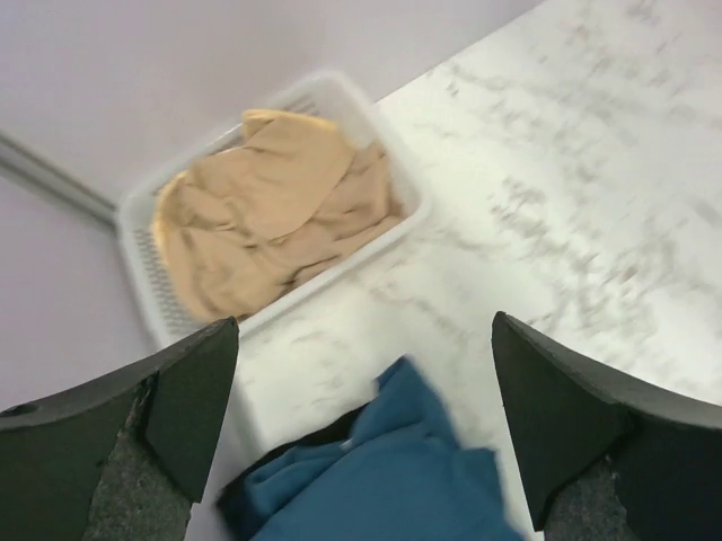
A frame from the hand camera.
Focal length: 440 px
Depth check: is the spot at pixel (x=209, y=195) in front of the spot at pixel (x=630, y=320) from the camera's point of view? Format: JSON
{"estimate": false}
How much distance separates the camera from the spot at pixel (x=59, y=424), in mm? A rough figure will do. Format: JSON
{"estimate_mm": 66}
What's the depth to the spot at pixel (x=489, y=24), in mm? A rough figure will do. Format: JSON
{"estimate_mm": 646}
What's the length of the vector from the spot at pixel (x=306, y=484) to the spot at pixel (x=379, y=425), in mm? A rough figure will do. Format: JSON
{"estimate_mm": 92}
Say the depth of the spot at pixel (x=379, y=425). (in mm) A rough figure will do. Format: JSON
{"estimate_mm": 430}
Has the spot at pixel (x=411, y=330) got more than 400 mm of space between it and the camera? Format: JSON
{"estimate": true}
